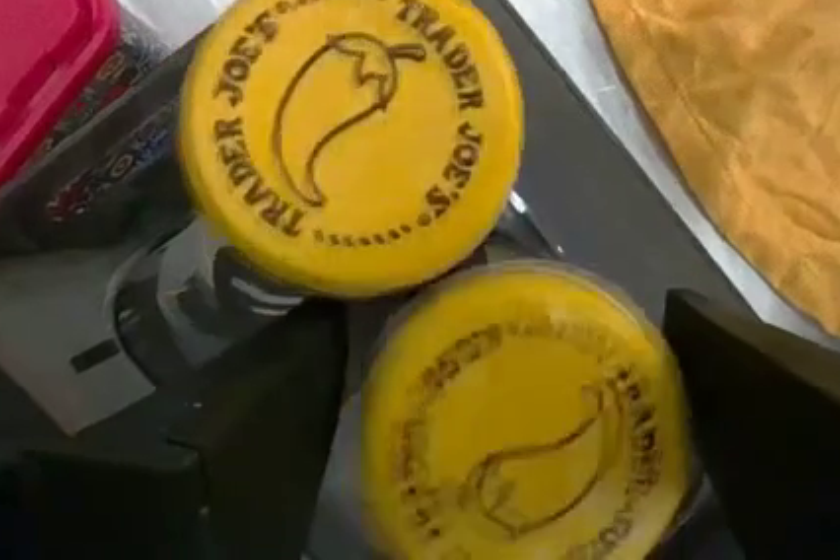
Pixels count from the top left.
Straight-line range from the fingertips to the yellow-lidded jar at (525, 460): 3.0 cm.
